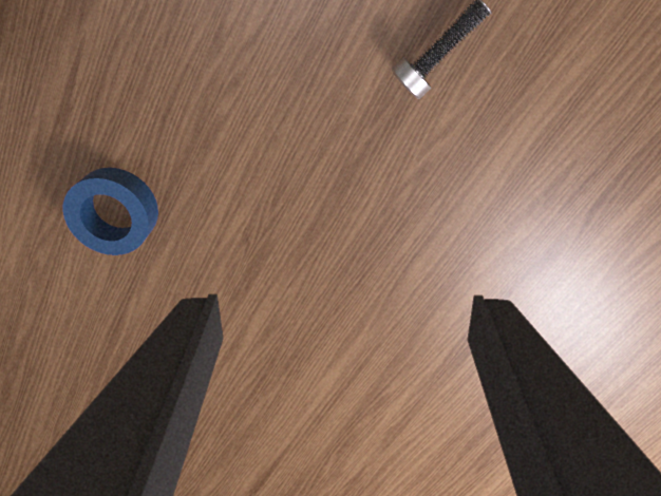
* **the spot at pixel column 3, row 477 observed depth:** 48 cm.
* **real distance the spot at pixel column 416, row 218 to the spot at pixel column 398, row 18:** 12 cm.
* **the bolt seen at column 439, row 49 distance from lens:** 27 cm.
